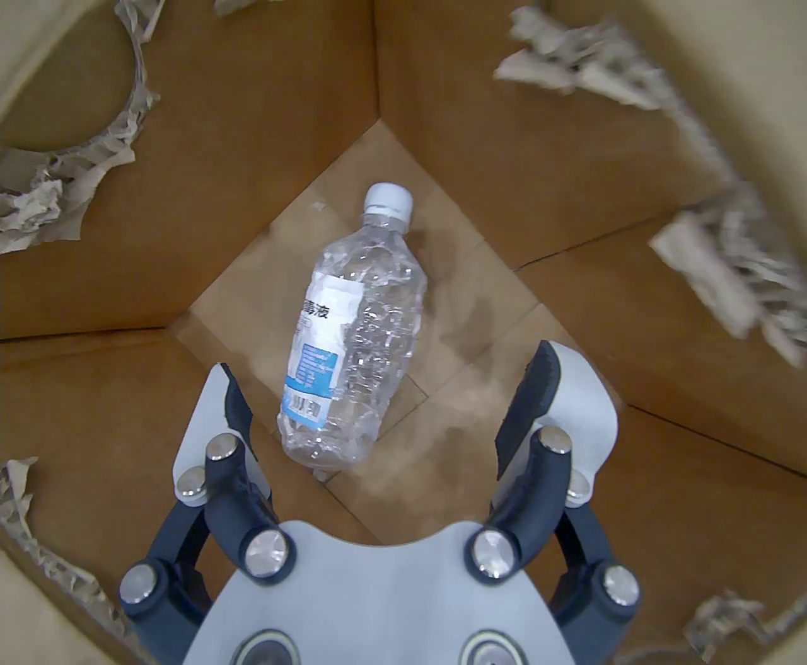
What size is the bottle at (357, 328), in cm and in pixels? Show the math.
Real span ~ 18.5 cm
Endpoints: (320, 470), (395, 184)
Apparent span = sqrt((395 - 320)**2 + (470 - 184)**2) = 296 px
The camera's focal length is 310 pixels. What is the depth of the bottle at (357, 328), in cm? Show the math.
Distance from the camera = focal length * real span / apparent span = 310 * 18.5 / 296 = 19.4 cm
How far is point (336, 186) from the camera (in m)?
0.226
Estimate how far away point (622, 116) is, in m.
0.081
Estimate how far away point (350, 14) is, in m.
0.125
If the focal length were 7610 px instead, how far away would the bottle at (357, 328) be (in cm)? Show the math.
Distance from the camera = focal length * real span / apparent span = 7610 * 18.5 / 296 = 475.6 cm
